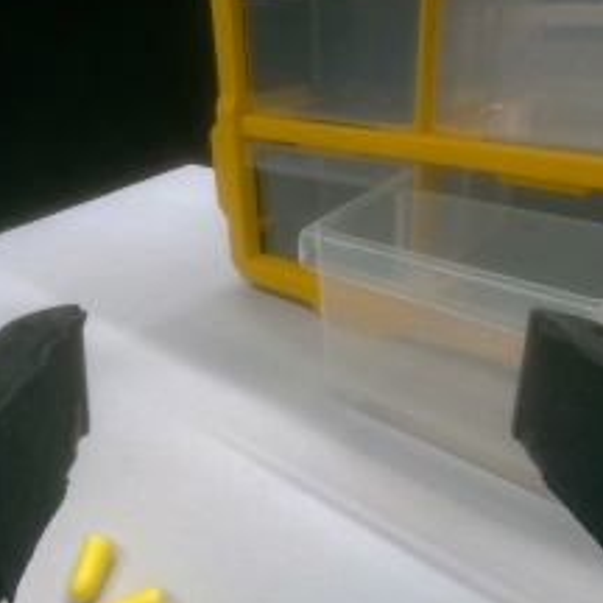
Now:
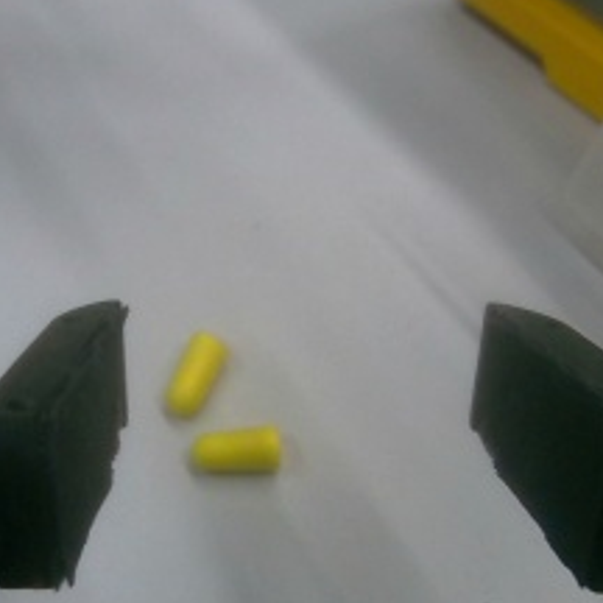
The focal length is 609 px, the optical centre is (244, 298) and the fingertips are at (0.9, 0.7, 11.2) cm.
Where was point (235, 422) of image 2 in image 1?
[124, 593]
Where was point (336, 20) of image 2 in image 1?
[167, 314]
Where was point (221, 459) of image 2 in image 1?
out of view
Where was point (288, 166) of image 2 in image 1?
[146, 411]
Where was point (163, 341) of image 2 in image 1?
[62, 556]
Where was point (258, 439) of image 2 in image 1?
[144, 598]
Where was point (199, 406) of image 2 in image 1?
[95, 593]
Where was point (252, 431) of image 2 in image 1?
[139, 593]
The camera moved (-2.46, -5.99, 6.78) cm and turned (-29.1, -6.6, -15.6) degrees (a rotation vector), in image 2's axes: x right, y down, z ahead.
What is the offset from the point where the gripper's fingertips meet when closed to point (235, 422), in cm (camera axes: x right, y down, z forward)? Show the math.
Match in image 1: (124, 593)
Lens distortion: small
With the camera's turn undone = (124, 593) rotated by (29.1, 6.6, 15.6) degrees = (177, 236)
Shift in y = 236 - 422 = -186 px
Pixels from centre = 236 - 298 = -62 px
Depth = (focal length * move down - pixels from centre * move ahead) / shift = (609 * (-5.99) - (-62) * 6.78) / (-186) = (-3647.91 - (-420.36)) / (-186) = -3227.55 / (-186) = 17.4 cm
Right of the camera = (x - centre x) * depth / focal length = (235 - 244) * 17.4 / 609 = -0.3 cm
Down from the camera = (y - centre y) * depth / focal length = (422 - 298) * 17.4 / 609 = 3.5 cm
Offset = (right, down, depth) - fingertips = (-0.3, 3.5, 17.4) - (0.9, 0.7, 11.2) = (-1.2, 2.8, 6.2) cm
Is that point where the fingertips would close? no
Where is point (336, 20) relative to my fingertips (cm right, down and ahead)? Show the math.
Match in image 1: (167, 314)
Lens distortion: small
With the camera's turn undone = (167, 314) rotated by (29.1, 6.6, 15.6) degrees = (278, -30)
Shift in x = 278 - 336 = -58 px
Pixels from centre = 278 - 244 = 34 px
Depth = (focal length * move right - pixels from centre * move ahead) / shift = (609 * (-2.46) - 34 * 6.78) / (-58) = (-1498.14 - 230.52) / (-58) = -1728.66 / (-58) = 29.8 cm
Right of the camera = (x - centre x) * depth / focal length = (336 - 244) * 29.8 / 609 = 4.5 cm
Down from the camera = (y - centre y) * depth / focal length = (20 - 298) * 29.8 / 609 = -13.6 cm
Offset = (right, down, depth) - fingertips = (4.5, -13.6, 29.8) - (0.9, 0.7, 11.2) = (3.6, -14.3, 18.6) cm
Is that point where the fingertips would close? no
